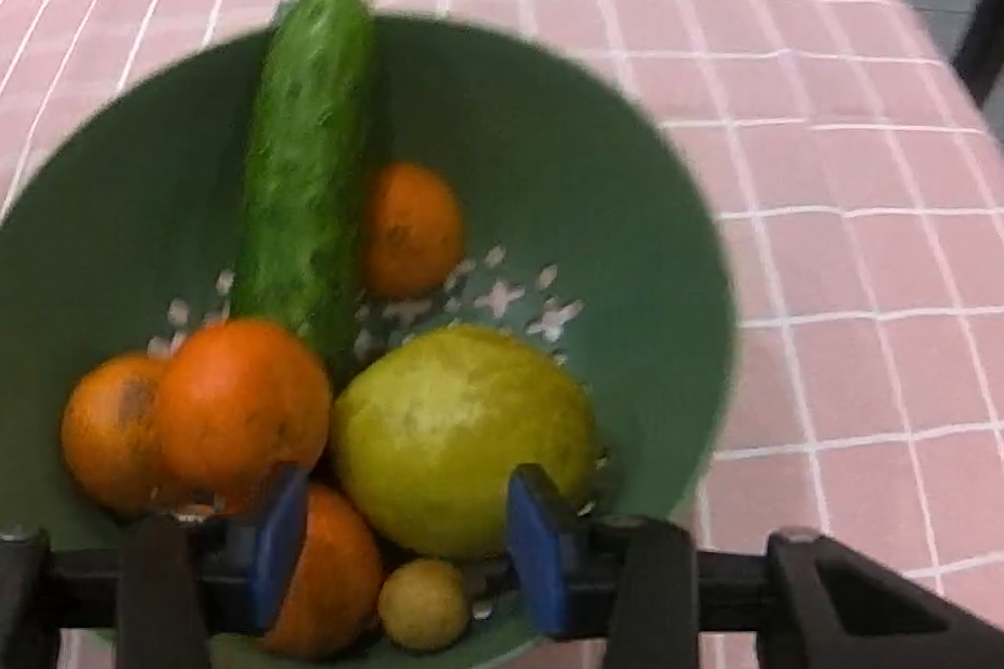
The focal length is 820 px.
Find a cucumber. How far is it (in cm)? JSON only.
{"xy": [308, 178], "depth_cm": 21.6}
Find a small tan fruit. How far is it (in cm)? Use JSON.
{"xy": [424, 603], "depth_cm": 18.4}
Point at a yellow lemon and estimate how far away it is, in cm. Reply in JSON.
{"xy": [465, 427], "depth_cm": 18.3}
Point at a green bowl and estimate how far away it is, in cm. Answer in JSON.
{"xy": [660, 210], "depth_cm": 20.6}
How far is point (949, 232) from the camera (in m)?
0.270
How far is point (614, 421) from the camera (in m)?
0.223
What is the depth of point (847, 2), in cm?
35.2
